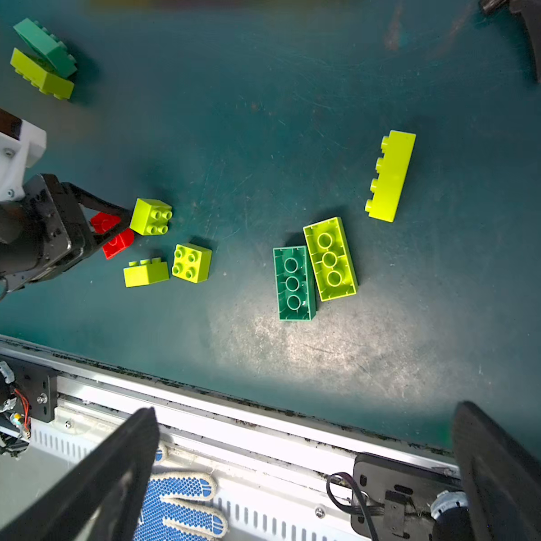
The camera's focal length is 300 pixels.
gripper move toward the white bracket near (16, 150) = Left: 232 mm, then up: 42 mm, then forward: 206 mm.
